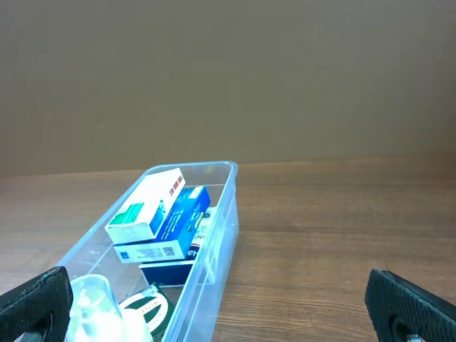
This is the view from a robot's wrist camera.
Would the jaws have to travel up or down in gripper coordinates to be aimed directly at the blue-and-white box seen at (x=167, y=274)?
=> down
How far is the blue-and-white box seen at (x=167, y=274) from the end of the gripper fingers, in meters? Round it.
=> ~0.27 m
